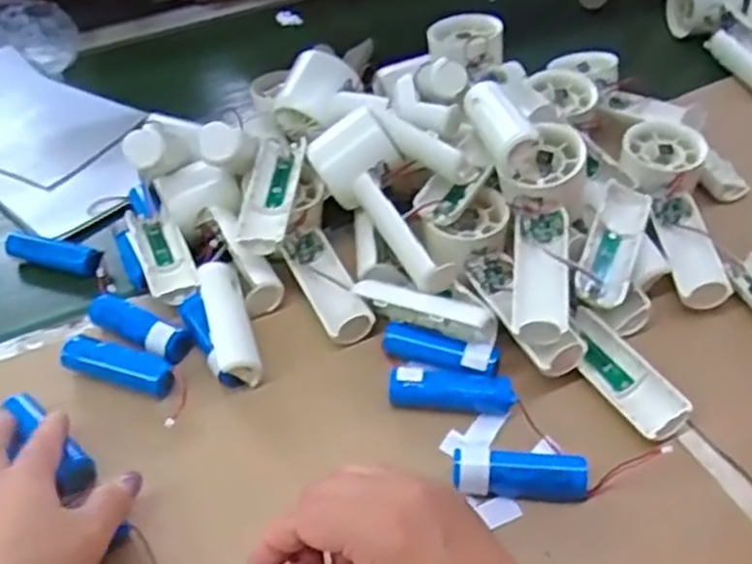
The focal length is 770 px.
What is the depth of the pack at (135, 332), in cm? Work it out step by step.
Opposite edges: (90, 303), (188, 352)
True size ≈ 7.3 cm
Apparent size = √((188 − 90)² + (352 − 303)²) = 110 px
Distance from the camera = focal length × true size ÷ apparent size = 770 × 7.3 ÷ 110 = 51.1 cm
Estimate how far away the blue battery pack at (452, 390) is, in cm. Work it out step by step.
Opposite edges: (388, 385), (516, 396)
True size ≈ 7.8 cm
Apparent size = √((516 − 388)² + (396 − 385)²) = 128 px
Distance from the camera = focal length × true size ÷ apparent size = 770 × 7.8 ÷ 128 = 46.9 cm
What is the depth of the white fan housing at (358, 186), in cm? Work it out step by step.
Opposite edges: (316, 138), (452, 284)
True size ≈ 13.6 cm
Apparent size = √((452 − 316)² + (284 − 138)²) = 200 px
Distance from the camera = focal length × true size ÷ apparent size = 770 × 13.6 ÷ 200 = 52.4 cm
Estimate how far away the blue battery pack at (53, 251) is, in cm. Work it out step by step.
Opposite edges: (4, 241), (99, 264)
True size ≈ 7.5 cm
Apparent size = √((99 − 4)² + (264 − 241)²) = 98 px
Distance from the camera = focal length × true size ÷ apparent size = 770 × 7.5 ÷ 98 = 58.9 cm
